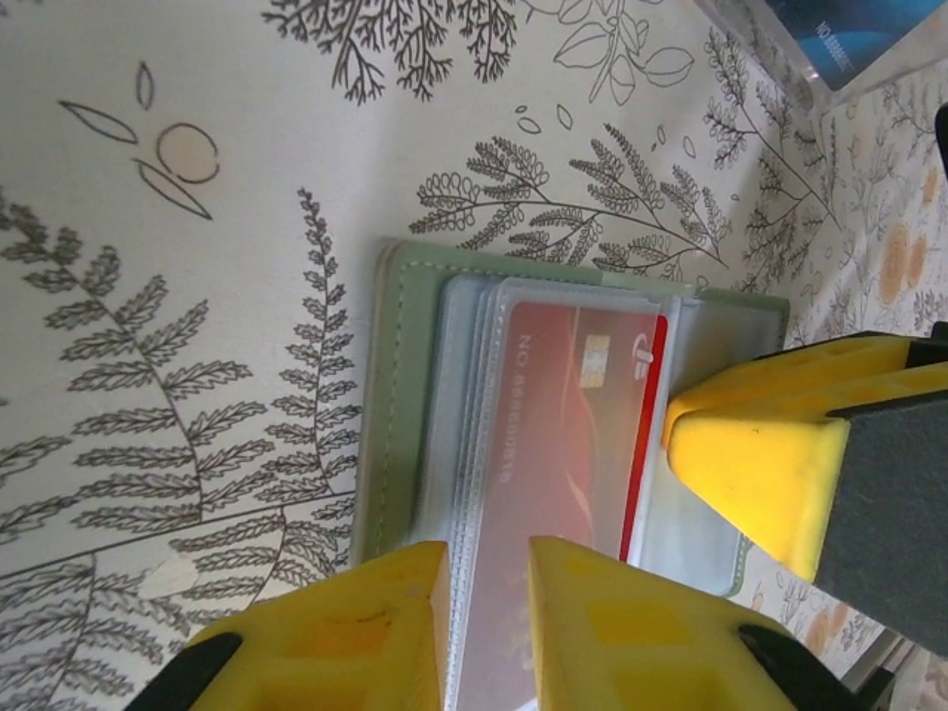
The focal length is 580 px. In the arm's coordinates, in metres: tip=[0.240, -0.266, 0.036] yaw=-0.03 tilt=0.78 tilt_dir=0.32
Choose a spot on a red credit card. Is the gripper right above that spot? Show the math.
Red credit card: at (581, 366)
Going straight down, the gripper lands at: (440, 538)
Gap right in the image ~ 0.034 m
Gap up in the image ~ 0.027 m
Image right, in the arm's axes = (cos(yaw), sin(yaw)) = (cos(-0.03), sin(-0.03)) = (1.000, -0.030)
Image up, in the arm's axes = (-sin(yaw), cos(yaw)) = (0.030, 1.000)
Move = gap right * image right + gap up * image up = 0.034 * (1.000, -0.030) + 0.027 * (0.030, 1.000) = (0.035, 0.026) m
Goal = tip + move = (0.240, -0.266) + (0.035, 0.026) = (0.275, -0.240) m
Distance to move = sqrt(0.035**2 + 0.026**2) = 0.044 m
Lined up (within 0.02 m)? 0.044 >= 0.02, so no
